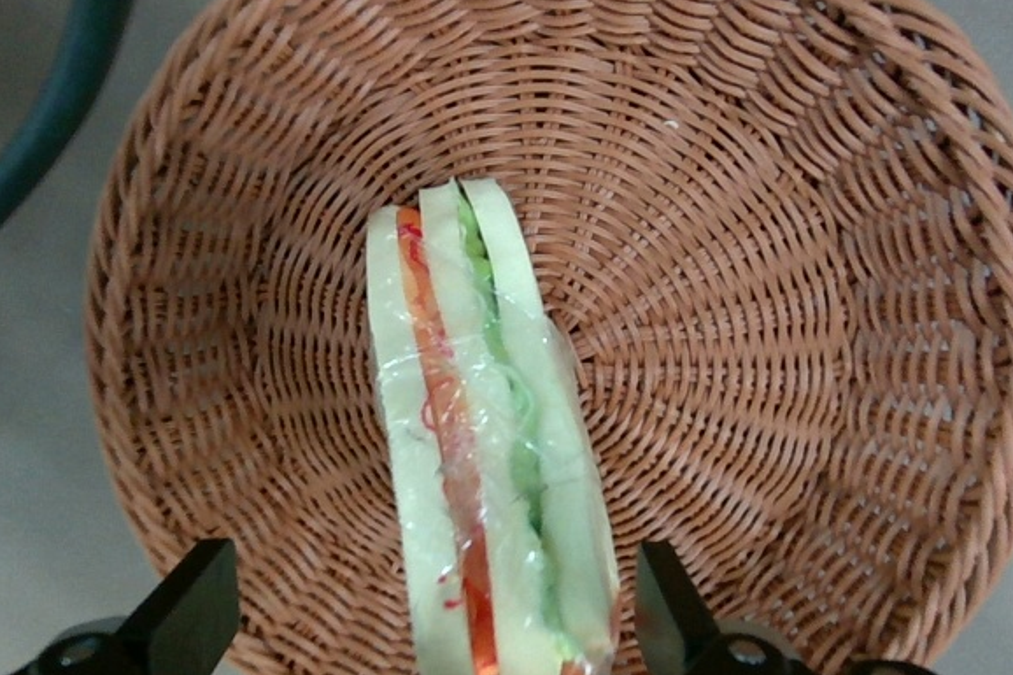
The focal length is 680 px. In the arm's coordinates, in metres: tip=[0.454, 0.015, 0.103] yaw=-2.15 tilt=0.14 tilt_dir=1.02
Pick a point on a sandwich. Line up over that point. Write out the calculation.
Sandwich: pixel (479, 465)
Going straight down, the gripper lands at: (441, 551)
Offset right in the picture ≈ 0.009 m
Offset up in the picture ≈ 0.020 m
Picture right, in the arm's axes = (cos(yaw), sin(yaw)) = (cos(-2.15), sin(-2.15)) = (-0.547, -0.837)
Picture up, in the arm's axes = (-sin(yaw), cos(yaw)) = (0.837, -0.547)
Move = offset right × picture right + offset up × picture up = 0.009 × (-0.547, -0.837) + 0.020 × (0.837, -0.547) = (0.012, -0.018) m
New position = tip + move = (0.454, 0.015) + (0.012, -0.018) = (0.466, -0.003) m
Distance to move = √(0.012² + (-0.018)²) = 0.022 m
Lined up before the move (within 0.02 m)? 0.022 ≥ 0.02, so no
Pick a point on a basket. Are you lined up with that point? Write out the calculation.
Basket: pixel (768, 288)
Going straight down, the gripper lands at: (441, 551)
Offset right in the picture ≈ 0.095 m
Offset up in the picture ≈ 0.054 m
Picture right, in the arm's axes = (cos(yaw), sin(yaw)) = (cos(-2.15), sin(-2.15)) = (-0.547, -0.837)
Picture up, in the arm's axes = (-sin(yaw), cos(yaw)) = (0.837, -0.547)
Move = offset right × picture right + offset up × picture up = 0.095 × (-0.547, -0.837) + 0.054 × (0.837, -0.547) = (-0.007, -0.109) m
New position = tip + move = (0.454, 0.015) + (-0.007, -0.109) = (0.447, -0.094) m
Distance to move = √((-0.007)² + (-0.109)²) = 0.109 m
Lined up (within 0.02 m)? 0.109 ≥ 0.02, so no
